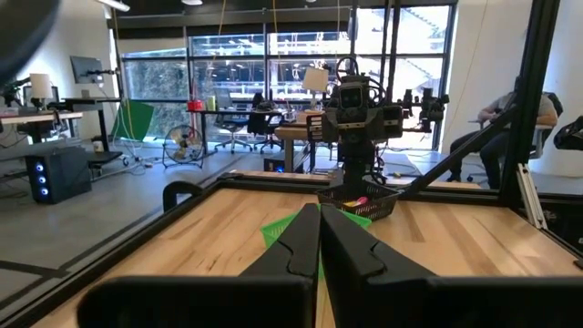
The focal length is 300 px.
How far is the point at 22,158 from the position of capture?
321.2 cm

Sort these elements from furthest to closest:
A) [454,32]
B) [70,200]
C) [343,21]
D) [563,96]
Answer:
[343,21], [454,32], [563,96], [70,200]

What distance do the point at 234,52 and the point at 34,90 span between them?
2671mm

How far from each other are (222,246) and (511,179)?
653 millimetres

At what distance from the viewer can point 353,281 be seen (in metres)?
0.067

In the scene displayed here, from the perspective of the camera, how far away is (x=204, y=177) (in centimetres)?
388.5

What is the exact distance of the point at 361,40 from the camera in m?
4.381

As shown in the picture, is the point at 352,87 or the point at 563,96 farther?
the point at 563,96

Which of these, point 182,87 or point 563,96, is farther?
point 182,87

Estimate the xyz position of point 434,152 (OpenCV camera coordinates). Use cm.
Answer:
(203.4, -20.8, 425.6)

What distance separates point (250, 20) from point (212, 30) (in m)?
0.645

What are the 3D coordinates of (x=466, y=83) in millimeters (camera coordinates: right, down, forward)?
(2274, -1097, 3841)

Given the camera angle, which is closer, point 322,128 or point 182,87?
point 322,128

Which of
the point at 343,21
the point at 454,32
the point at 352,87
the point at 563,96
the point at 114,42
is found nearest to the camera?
the point at 352,87

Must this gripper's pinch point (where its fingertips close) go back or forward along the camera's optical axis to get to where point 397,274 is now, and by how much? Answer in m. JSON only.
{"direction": "back", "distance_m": 0.051}

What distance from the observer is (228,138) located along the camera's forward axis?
509.8 centimetres

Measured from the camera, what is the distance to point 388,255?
67 millimetres

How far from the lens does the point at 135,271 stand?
1.437 feet

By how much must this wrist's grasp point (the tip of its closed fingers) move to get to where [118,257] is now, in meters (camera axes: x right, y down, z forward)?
(-0.285, 0.123, 0.352)

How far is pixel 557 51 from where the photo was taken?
3.346 metres

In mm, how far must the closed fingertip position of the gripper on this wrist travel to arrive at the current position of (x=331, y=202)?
527

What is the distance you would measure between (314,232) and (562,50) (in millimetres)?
4614

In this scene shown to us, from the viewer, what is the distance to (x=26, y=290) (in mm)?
1690

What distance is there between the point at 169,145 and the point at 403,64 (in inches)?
151.64

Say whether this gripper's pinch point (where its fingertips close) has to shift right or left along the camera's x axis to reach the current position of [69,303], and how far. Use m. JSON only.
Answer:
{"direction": "left", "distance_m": 0.294}

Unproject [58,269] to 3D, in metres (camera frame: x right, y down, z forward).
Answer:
(-1.521, 0.663, 1.892)

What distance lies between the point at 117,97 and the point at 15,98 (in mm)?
1481
